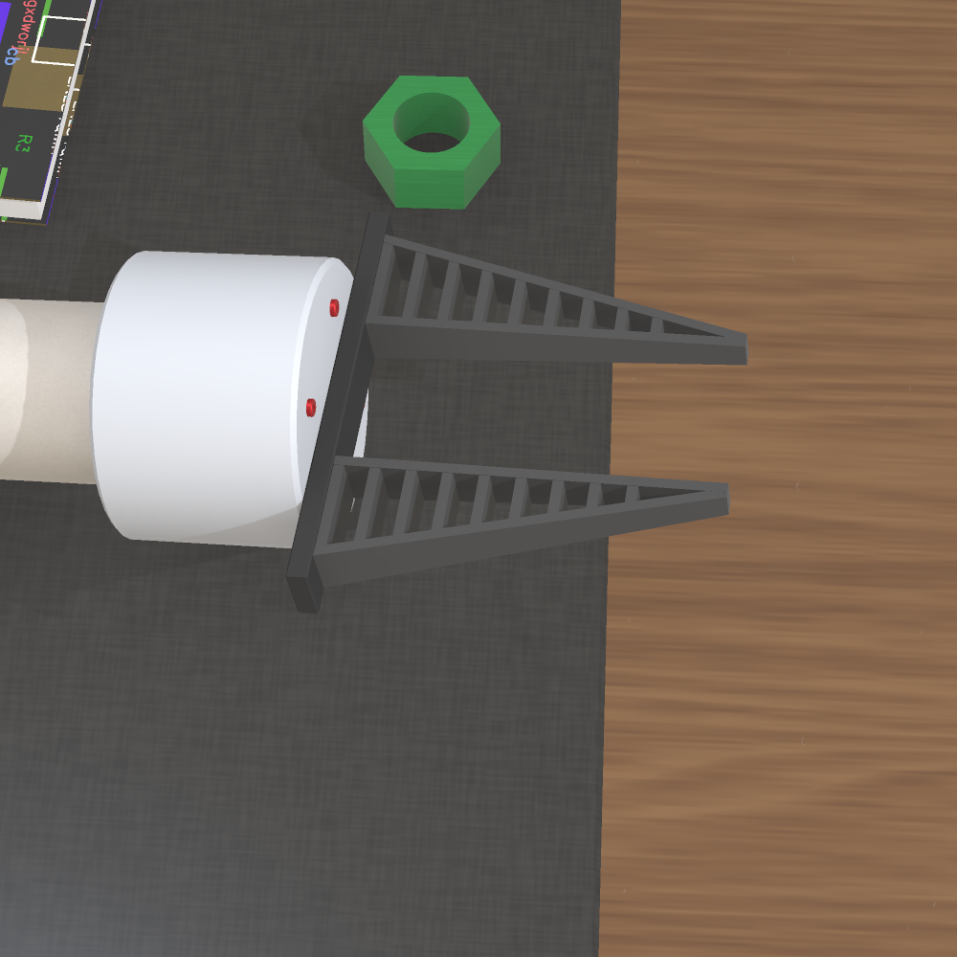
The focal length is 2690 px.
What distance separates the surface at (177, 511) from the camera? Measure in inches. 28.6 inches.
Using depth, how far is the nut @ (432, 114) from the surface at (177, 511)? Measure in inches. 8.3 inches.
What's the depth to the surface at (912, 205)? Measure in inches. 66.7 inches.
